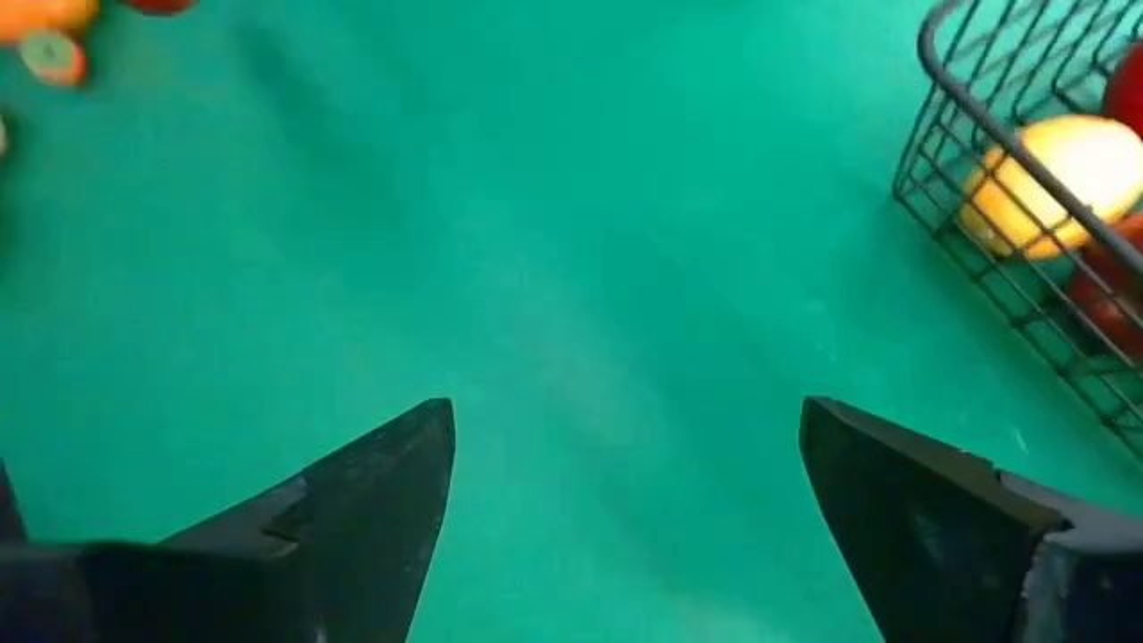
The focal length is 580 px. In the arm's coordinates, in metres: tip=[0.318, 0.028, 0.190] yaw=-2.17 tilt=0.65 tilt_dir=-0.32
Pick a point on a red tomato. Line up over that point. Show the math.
Red tomato: at (1117, 331)
Where the gripper would land: (681, 456)
Error right in the picture ≈ 0.192 m
Error up in the picture ≈ 0.051 m
Picture right, in the arm's axes = (cos(yaw), sin(yaw)) = (cos(-2.17), sin(-2.17)) = (-0.564, -0.826)
Picture up, in the arm's axes = (-sin(yaw), cos(yaw)) = (0.826, -0.564)
Move = error right · picture right + error up · picture up = 0.192 · (-0.564, -0.826) + 0.051 · (0.826, -0.564) = (-0.066, -0.187) m
Goal = tip + move = (0.318, 0.028) + (-0.066, -0.187) = (0.252, -0.159) m
Length of the move = √((-0.066)² + (-0.187)²) = 0.198 m
Lined up before the move (within 0.02 m)? 0.198 ≥ 0.02, so no
